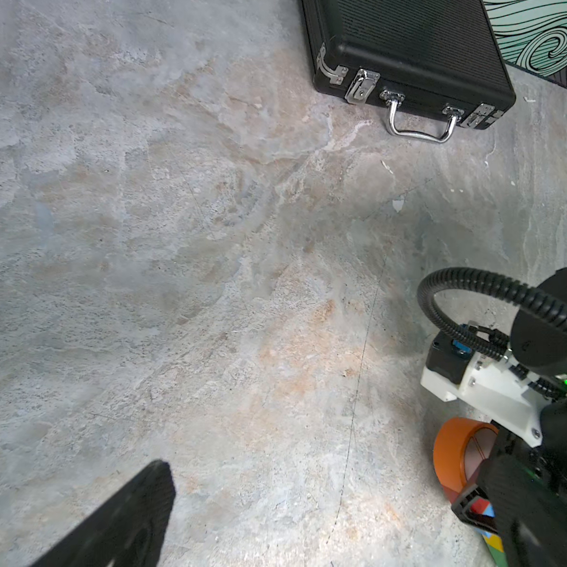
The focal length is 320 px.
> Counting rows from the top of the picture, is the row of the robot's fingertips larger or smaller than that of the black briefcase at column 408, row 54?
Larger
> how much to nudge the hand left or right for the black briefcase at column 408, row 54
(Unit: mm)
Right 91mm
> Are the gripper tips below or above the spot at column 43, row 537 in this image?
Above
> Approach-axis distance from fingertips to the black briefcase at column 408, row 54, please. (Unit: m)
Around 0.39m
